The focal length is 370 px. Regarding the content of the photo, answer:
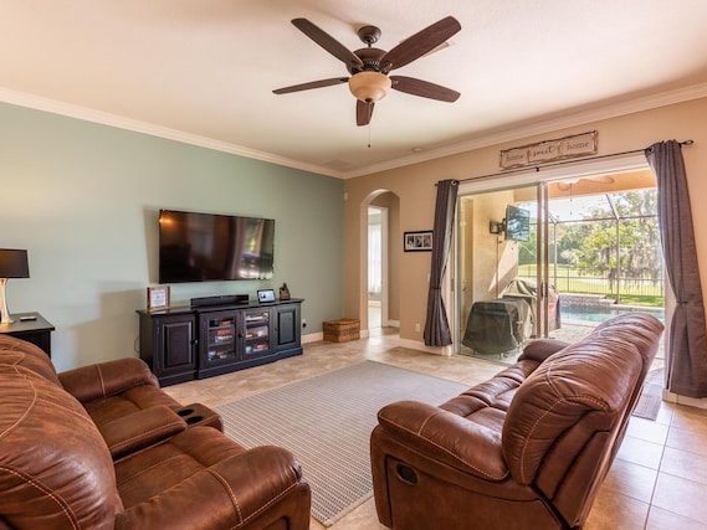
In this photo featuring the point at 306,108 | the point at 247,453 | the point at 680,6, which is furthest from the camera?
the point at 306,108

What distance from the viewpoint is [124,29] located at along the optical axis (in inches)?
99.0

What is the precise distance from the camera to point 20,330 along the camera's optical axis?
266cm

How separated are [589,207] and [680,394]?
2.86 metres

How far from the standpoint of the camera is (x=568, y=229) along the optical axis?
4914 millimetres

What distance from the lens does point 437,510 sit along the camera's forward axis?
152cm

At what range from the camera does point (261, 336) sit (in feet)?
15.4

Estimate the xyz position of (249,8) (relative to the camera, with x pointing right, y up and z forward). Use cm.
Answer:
(-65, 161, 231)

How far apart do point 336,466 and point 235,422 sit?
1.05m

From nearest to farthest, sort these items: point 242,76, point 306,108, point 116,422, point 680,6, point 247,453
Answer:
1. point 247,453
2. point 116,422
3. point 680,6
4. point 242,76
5. point 306,108

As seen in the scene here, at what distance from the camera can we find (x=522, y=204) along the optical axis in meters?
4.50

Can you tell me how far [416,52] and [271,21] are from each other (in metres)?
1.00

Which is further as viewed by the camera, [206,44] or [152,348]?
[152,348]

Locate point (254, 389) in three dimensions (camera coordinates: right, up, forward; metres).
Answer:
(-1.02, -1.28, 3.79)

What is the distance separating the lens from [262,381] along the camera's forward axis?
4016 mm

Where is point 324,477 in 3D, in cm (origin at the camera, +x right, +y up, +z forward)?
(-17, -131, 227)

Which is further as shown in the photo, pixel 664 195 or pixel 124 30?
pixel 664 195

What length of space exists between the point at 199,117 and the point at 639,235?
6.16m

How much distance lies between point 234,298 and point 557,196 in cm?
437

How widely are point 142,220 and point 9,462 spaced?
4024 millimetres

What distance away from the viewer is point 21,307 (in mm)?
3497

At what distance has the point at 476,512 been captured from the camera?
1.41 meters

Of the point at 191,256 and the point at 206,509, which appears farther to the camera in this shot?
the point at 191,256
